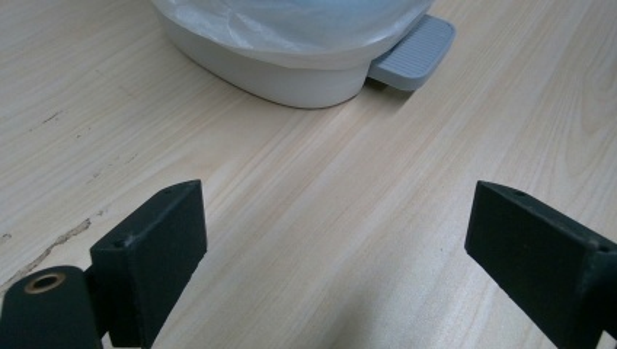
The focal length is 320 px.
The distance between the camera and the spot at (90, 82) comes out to 8.5 inches.
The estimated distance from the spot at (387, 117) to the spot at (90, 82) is 8.0 inches.
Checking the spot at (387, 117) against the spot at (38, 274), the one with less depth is the spot at (38, 274).
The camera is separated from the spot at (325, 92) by 7.6 inches.
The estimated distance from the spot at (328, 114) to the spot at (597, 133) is 7.1 inches.
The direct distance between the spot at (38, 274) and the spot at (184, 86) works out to 7.0 inches.
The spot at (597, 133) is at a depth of 8.3 inches.
